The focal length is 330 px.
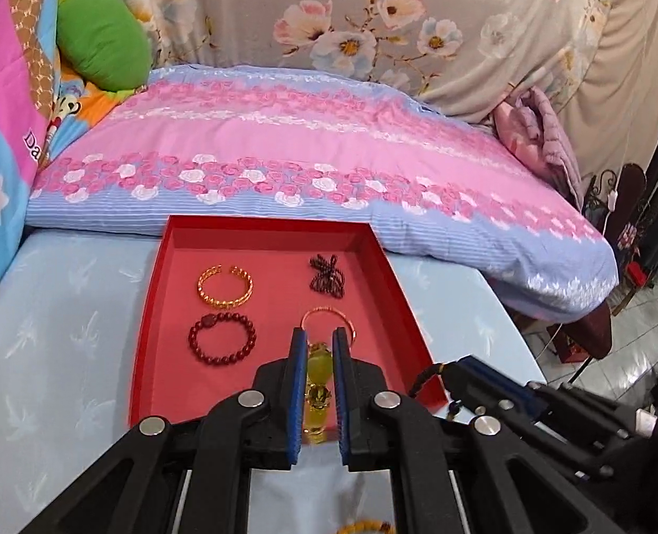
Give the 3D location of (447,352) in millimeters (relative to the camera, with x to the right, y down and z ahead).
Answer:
(132, 96, 336)

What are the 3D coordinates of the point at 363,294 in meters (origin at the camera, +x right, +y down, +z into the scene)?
(0.040, 0.032, 0.376)

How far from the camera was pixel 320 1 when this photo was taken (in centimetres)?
75.3

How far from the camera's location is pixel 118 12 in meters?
0.49

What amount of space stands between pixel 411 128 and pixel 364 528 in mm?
901

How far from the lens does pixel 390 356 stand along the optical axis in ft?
1.05

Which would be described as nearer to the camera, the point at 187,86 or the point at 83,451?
the point at 83,451

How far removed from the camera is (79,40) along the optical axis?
0.42m

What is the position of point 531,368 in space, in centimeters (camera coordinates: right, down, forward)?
(25.8, 13.2, 34.1)

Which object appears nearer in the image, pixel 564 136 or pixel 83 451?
pixel 83 451

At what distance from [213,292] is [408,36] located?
1.05 meters

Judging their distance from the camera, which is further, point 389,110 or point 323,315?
point 389,110

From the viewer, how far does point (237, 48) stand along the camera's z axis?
84.7 centimetres

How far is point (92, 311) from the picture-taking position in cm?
26.9

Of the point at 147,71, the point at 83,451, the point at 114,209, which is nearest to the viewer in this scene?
the point at 83,451

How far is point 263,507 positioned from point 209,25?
114.5cm

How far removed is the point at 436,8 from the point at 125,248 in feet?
3.69

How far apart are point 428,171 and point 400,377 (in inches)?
18.12

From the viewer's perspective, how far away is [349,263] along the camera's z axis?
410mm

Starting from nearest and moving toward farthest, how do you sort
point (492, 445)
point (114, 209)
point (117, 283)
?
1. point (492, 445)
2. point (117, 283)
3. point (114, 209)

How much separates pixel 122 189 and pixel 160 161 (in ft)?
0.30

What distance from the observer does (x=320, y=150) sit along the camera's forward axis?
57.1cm

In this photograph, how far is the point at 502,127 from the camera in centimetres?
101.2
